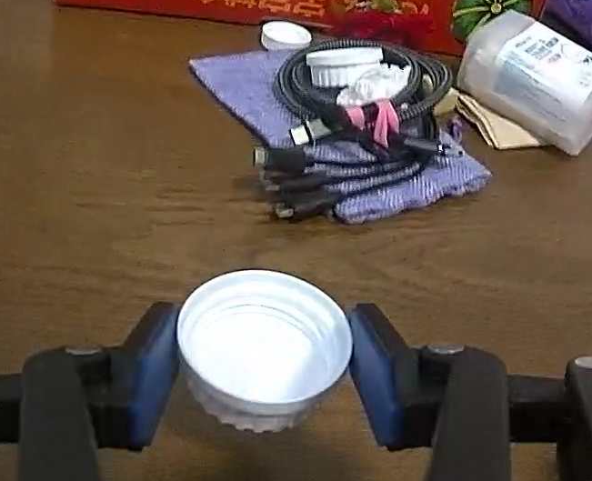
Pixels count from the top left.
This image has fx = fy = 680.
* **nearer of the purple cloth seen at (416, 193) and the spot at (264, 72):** purple cloth seen at (416, 193)
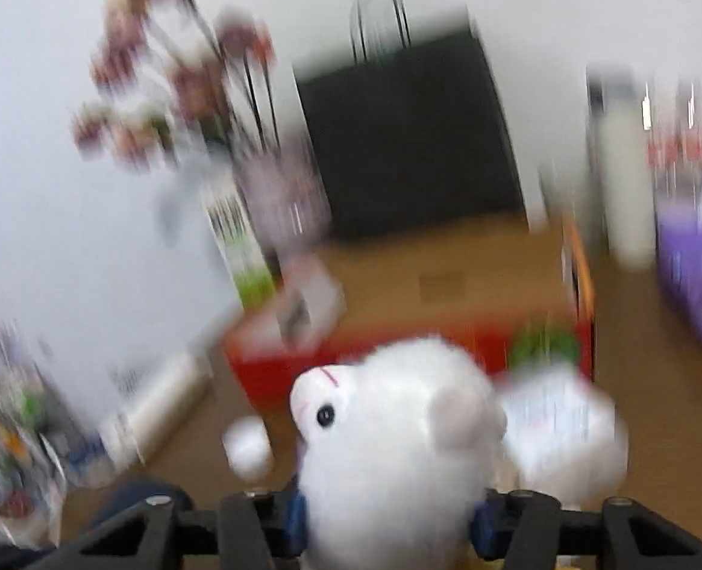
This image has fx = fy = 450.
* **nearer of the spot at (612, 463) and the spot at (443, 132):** spot at (612, 463)
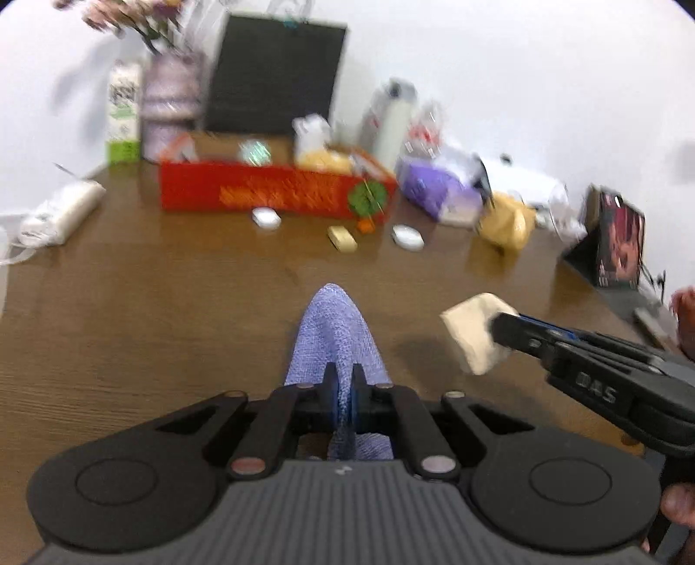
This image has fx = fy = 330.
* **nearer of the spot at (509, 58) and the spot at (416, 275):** spot at (416, 275)
